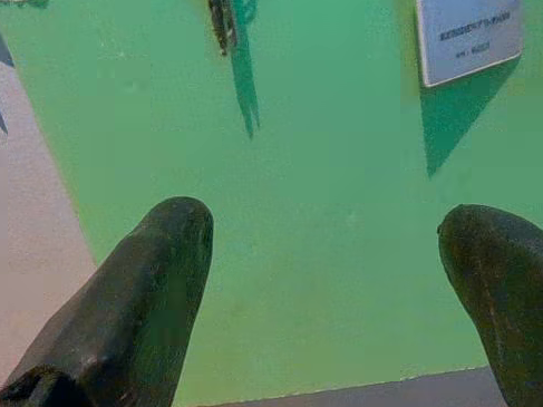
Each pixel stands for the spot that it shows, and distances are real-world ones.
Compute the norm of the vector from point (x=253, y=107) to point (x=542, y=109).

about 12.0 centimeters

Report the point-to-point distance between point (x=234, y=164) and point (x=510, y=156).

about 11.9 centimeters

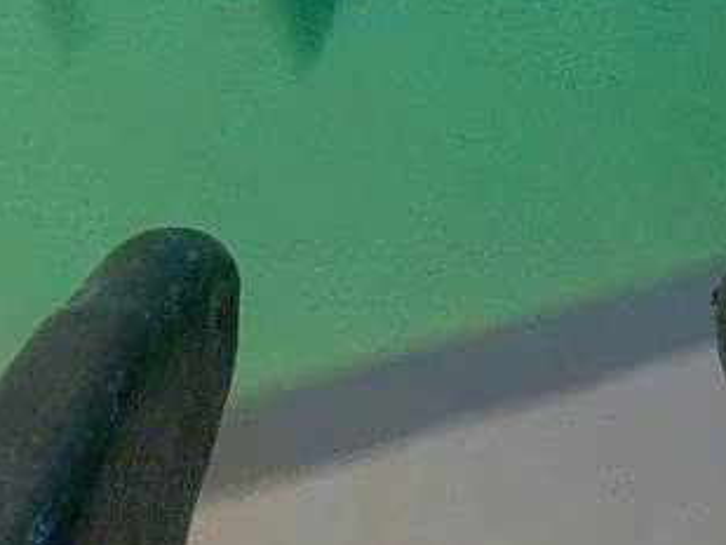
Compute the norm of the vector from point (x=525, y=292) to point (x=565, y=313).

about 3.5 centimeters

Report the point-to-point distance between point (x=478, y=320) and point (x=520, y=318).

about 1.9 centimeters

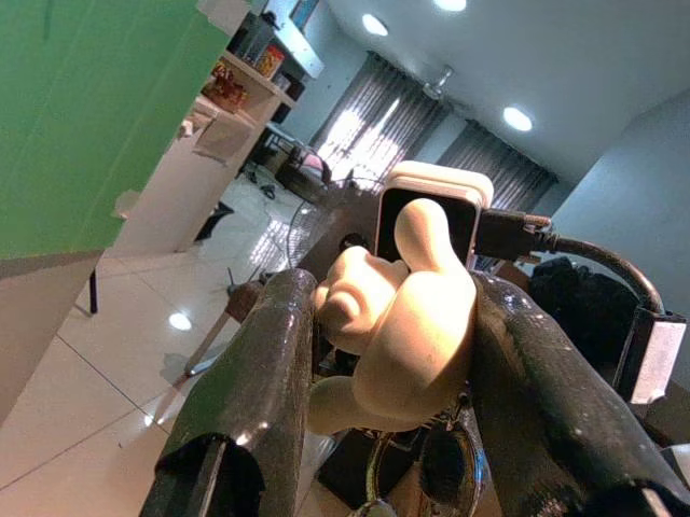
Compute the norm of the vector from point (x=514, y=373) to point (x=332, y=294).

about 4.1 centimeters

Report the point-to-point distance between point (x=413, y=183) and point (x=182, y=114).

about 47.9 centimeters

